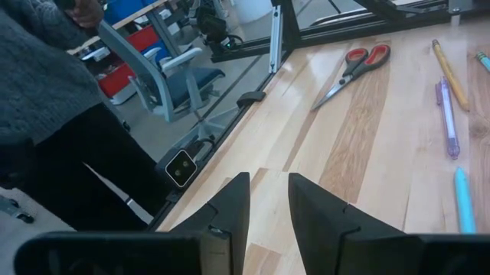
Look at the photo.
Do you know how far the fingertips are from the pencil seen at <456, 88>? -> 335 millimeters.
